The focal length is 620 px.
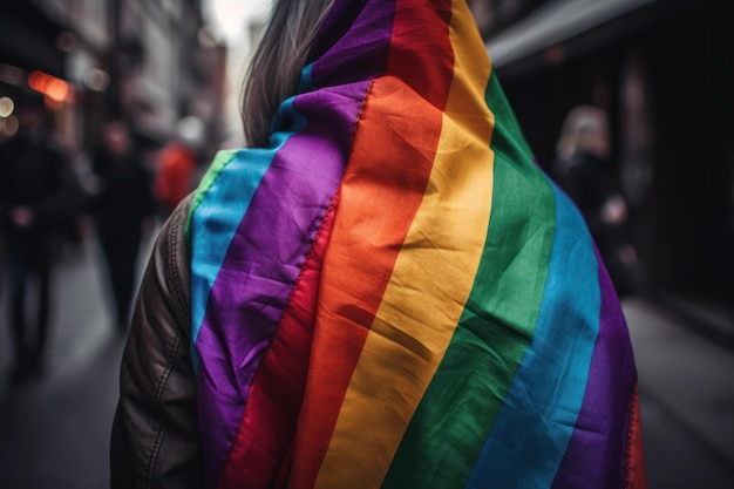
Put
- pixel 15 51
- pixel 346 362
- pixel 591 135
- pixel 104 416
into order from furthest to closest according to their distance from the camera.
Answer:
pixel 15 51, pixel 591 135, pixel 104 416, pixel 346 362

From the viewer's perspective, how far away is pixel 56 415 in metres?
3.87

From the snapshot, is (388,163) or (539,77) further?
(539,77)

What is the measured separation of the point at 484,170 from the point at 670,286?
7.32m

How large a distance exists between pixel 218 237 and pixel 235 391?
260 millimetres

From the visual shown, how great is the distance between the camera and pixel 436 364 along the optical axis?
1.04 meters

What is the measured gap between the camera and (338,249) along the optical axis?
3.34 ft

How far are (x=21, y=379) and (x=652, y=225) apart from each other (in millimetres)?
6884

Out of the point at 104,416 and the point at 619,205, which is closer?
the point at 104,416

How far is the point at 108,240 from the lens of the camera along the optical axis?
5730 mm

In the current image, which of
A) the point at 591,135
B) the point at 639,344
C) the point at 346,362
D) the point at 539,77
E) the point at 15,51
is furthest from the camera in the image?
the point at 539,77

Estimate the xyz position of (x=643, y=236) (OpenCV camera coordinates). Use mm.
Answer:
(3450, -103, 7719)

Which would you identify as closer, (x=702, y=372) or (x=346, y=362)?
(x=346, y=362)

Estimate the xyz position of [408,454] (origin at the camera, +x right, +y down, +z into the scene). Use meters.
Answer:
(0.07, 0.35, 1.04)

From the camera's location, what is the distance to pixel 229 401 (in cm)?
100

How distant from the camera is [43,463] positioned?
3240mm

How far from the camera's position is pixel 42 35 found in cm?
1070

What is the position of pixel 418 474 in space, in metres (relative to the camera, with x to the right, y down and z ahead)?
(0.09, 0.39, 1.04)

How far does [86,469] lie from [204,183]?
270 cm

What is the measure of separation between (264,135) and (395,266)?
0.47 metres

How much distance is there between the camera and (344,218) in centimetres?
103

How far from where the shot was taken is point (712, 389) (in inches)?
180

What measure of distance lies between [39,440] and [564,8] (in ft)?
23.9
